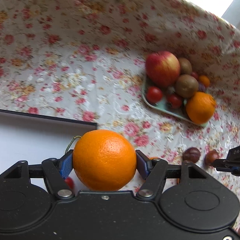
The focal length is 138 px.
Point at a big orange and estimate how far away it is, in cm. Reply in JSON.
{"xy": [104, 159], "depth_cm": 10.7}
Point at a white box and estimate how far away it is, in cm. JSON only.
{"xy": [12, 136], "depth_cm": 21.1}
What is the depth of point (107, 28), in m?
0.258
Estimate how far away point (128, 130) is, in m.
0.243
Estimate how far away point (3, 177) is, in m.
0.061
